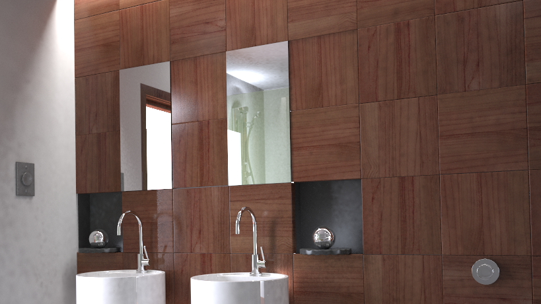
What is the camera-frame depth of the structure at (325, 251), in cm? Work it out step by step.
Opposite edges: (299, 251), (351, 251)
Physical size across the line of sight ≈ 22.6 cm
Size in the image = 351 − 299 = 52 px
Focal length ≈ 590 px
Distance from the camera = focal length × physical size ÷ size in the image = 590 × 22.6 ÷ 52 = 256.4 cm
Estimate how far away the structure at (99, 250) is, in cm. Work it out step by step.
Opposite edges: (78, 250), (121, 250)
Physical size across the line of sight ≈ 22.9 cm
Size in the image = 121 − 78 = 43 px
Distance from the camera = focal length × physical size ÷ size in the image = 590 × 22.9 ÷ 43 = 314.2 cm
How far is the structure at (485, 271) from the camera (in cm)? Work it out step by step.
Opposite edges: (471, 271), (499, 271)
Physical size across the line of sight ≈ 10.6 cm
Size in the image = 499 − 471 = 28 px
Distance from the camera = focal length × physical size ÷ size in the image = 590 × 10.6 ÷ 28 = 223.4 cm
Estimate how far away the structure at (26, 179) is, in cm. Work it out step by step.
Opposite edges: (24, 162), (24, 195)
Physical size across the line of sight ≈ 16.3 cm
Size in the image = 195 − 162 = 33 px
Distance from the camera = focal length × physical size ÷ size in the image = 590 × 16.3 ÷ 33 = 291.4 cm
